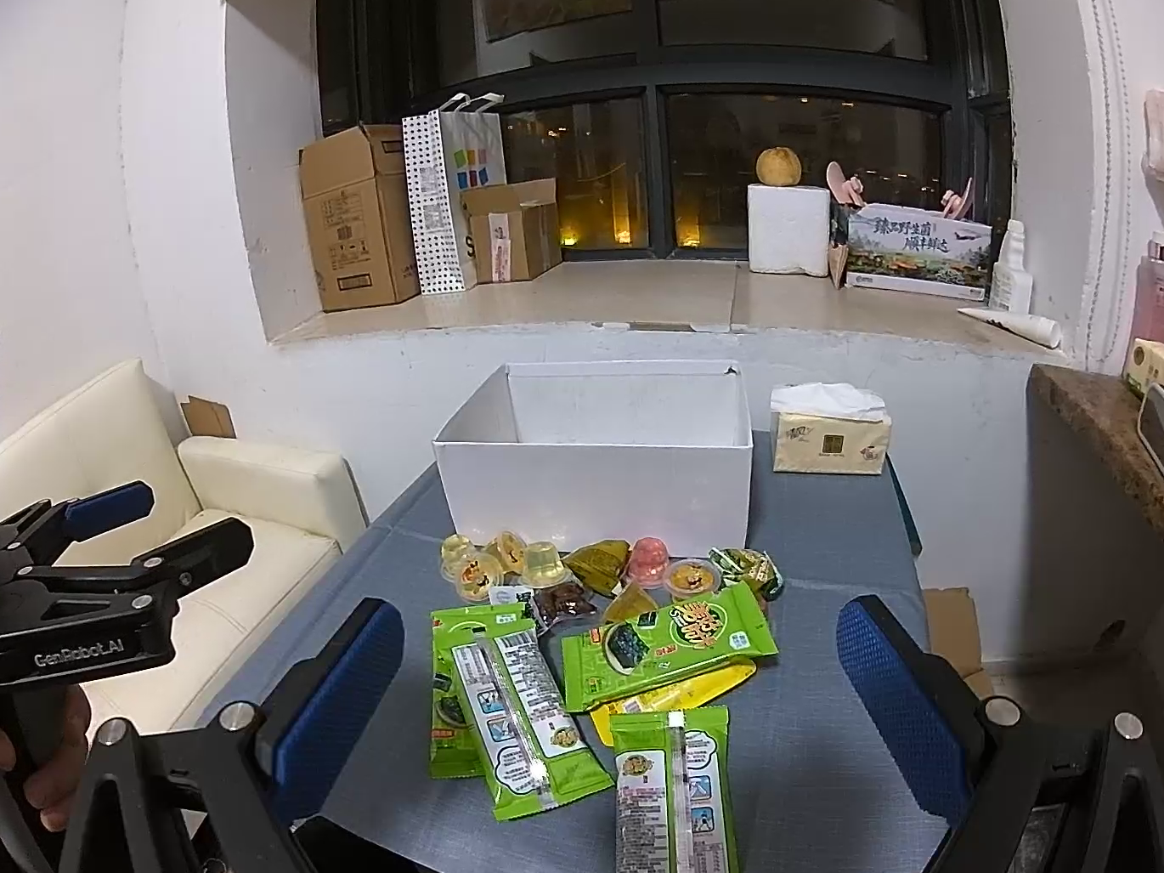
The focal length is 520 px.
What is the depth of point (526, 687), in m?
0.330
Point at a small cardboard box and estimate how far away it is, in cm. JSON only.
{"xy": [353, 184], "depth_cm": 86.5}
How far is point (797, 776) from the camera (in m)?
0.278
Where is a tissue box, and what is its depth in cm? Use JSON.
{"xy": [806, 445], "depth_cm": 56.3}
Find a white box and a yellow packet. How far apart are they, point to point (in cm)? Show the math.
White box: pixel (566, 452), depth ≈ 43.6 cm
Yellow packet: pixel (698, 690), depth ≈ 33.2 cm
Offset across the image ≈ 19.2 cm
Depth offset = 43.6 - 33.2 = 10.4 cm
Straight-line distance = sqrt(offset across the image^2 + depth offset^2) = sqrt(19.2^2 + 10.4^2) = 21.8 cm
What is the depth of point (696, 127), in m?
1.018
